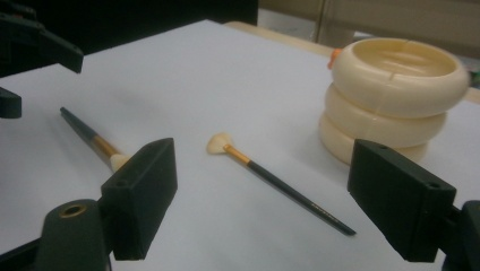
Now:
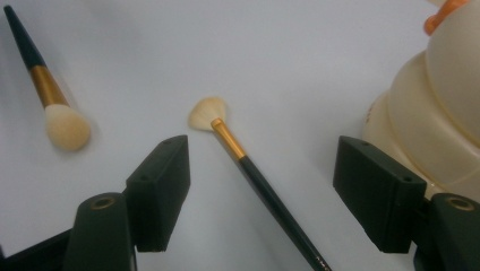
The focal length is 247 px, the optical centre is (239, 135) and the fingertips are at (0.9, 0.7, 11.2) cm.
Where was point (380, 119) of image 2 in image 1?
[327, 123]
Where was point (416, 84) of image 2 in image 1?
[334, 95]
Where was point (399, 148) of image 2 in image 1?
[343, 134]
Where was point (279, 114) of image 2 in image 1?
[265, 136]
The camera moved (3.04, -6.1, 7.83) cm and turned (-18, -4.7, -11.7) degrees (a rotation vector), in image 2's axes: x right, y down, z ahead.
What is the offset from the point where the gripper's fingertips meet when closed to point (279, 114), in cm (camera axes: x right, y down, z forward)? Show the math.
Match in image 1: (265, 136)
Lens distortion: small
Without the rotation = (265, 136) rotated by (18, 4.7, 11.7) degrees = (295, 64)
Shift in y = 64 - 114 = -50 px
Pixels from centre = 64 - 135 = -71 px
Depth = (focal length · move down - pixels from centre · move ahead) / shift = (247 · (-6.1) - (-71) · 7.83) / (-50) = (-1506.7 - (-555.93)) / (-50) = -950.77 / (-50) = 19.0 cm
Right of the camera = (x - centre x) · depth / focal length = (279 - 239) · 19.0 / 247 = 3.1 cm
Down from the camera = (y - centre y) · depth / focal length = (114 - 135) · 19.0 / 247 = -1.6 cm
From the fingertips = (right, down, depth) - fingertips = (3.1, -1.6, 19.0) - (0.9, 0.7, 11.2) = (2.2, -2.3, 7.8) cm
Is that point where the fingertips would close? no
